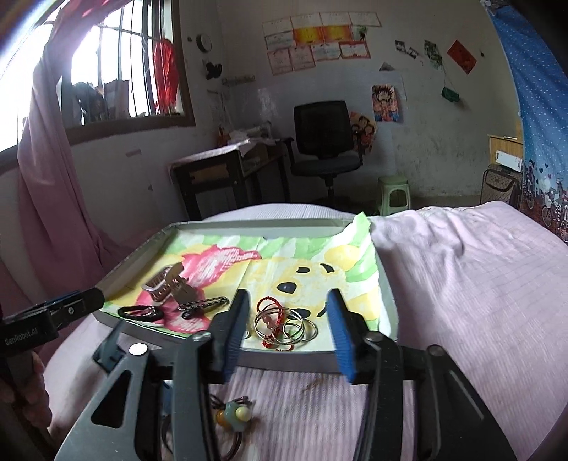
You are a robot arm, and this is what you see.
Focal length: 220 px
Q1. How far is the point at (x=282, y=98) to the point at (x=140, y=233)?
Options: 1.70 m | 3.10 m | 5.65 m
A1. 1.70 m

Q2. What's the distance from my viewpoint to the point at (x=464, y=158)?
Options: 1.60 m | 1.01 m
A2. 1.60 m

Q3. Checking: how far is the point at (x=282, y=98) from my camera right now?
Options: 2.73 m | 1.72 m
A3. 1.72 m

